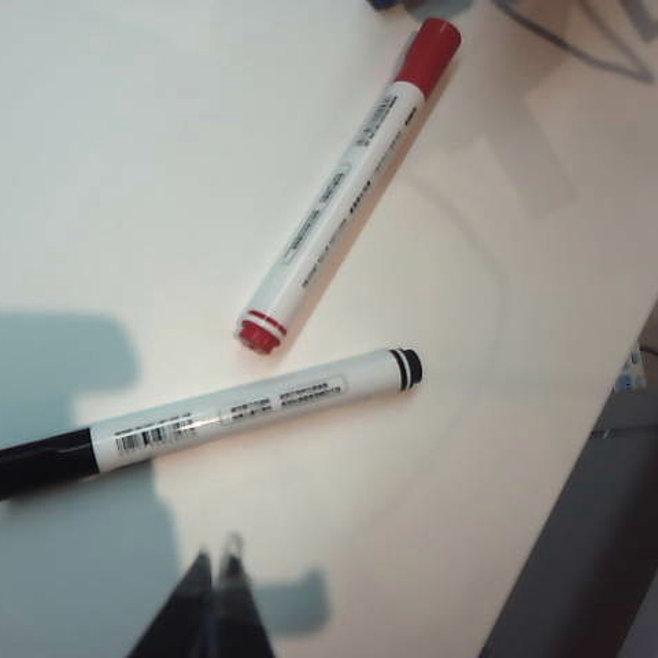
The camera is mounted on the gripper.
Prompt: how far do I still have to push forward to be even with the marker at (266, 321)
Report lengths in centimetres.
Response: Estimated 11.7 centimetres.

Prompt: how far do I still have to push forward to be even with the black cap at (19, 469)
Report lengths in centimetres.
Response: Estimated 7.6 centimetres.

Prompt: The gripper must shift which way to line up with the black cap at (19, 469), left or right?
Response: Left, that's it.

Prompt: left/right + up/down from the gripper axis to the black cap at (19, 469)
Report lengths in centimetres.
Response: It's 6.7 centimetres to the left and 4.5 centimetres down in the gripper's frame.

